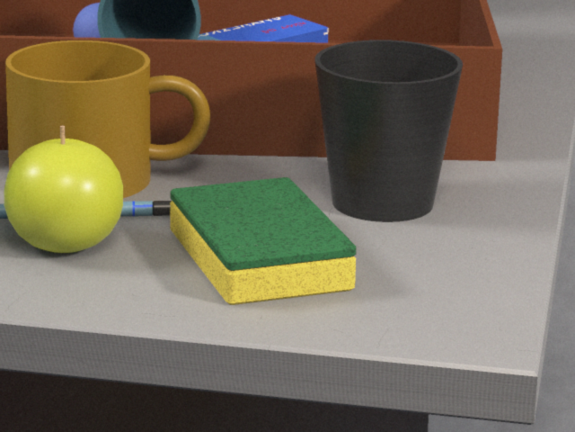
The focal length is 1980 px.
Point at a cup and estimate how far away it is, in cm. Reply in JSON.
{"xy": [385, 125], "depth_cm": 114.0}
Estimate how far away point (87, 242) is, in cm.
110.1
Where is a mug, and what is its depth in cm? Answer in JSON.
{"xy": [95, 103], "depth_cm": 116.8}
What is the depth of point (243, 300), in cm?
105.5
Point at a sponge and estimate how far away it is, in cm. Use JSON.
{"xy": [262, 240], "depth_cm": 107.2}
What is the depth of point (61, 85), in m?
1.162
